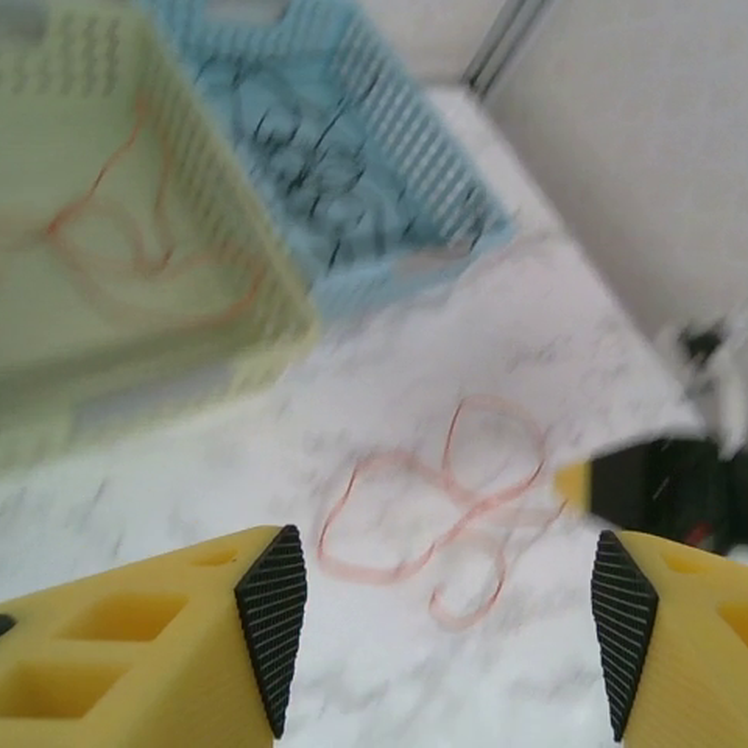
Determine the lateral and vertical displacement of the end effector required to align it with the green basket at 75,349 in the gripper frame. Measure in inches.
You'd move 9.3 inches to the left and 3.9 inches down.
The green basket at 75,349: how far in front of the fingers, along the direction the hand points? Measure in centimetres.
About 26.3 centimetres, forward only.
